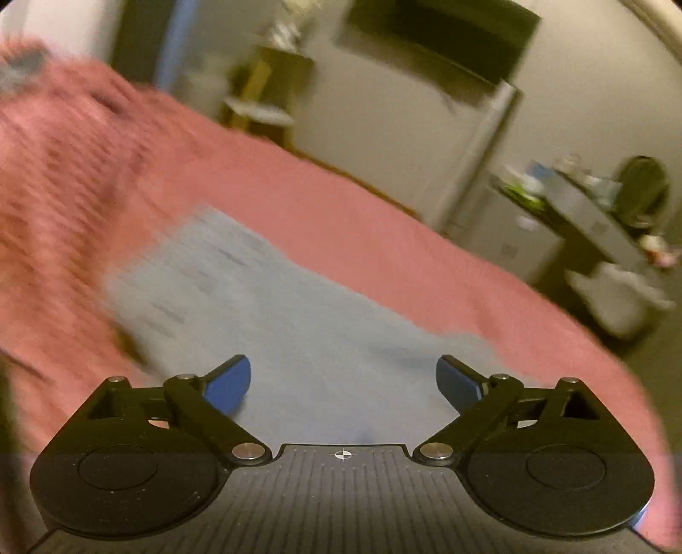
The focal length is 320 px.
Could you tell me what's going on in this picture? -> A black two-fingered gripper is held over a bed with a pinkish-red cover and a grey piece of cloth lying on it, with a wall-mounted screen and some furniture in the blurry background.
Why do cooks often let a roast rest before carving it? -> Resting helps the meat hold on to its juices, so less runs out when it is cut.
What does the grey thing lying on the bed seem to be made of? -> It seems to be made of soft fabric.
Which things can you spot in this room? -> I can see a bed with a pinkish-red cover, a grey cloth, a dark screen on the wall, a desk with clutter on it, a round mirror-like object, a pale seat and a black gripper.
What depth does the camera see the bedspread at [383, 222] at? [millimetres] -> around 499 mm
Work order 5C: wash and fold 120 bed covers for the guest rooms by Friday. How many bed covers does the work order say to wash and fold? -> The work order says to wash and fold 120 bed covers.
